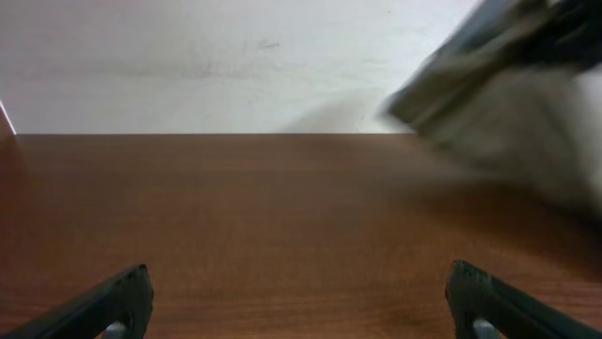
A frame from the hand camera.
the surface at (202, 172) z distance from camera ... 494 mm
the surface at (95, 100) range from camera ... 591 mm
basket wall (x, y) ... not in frame
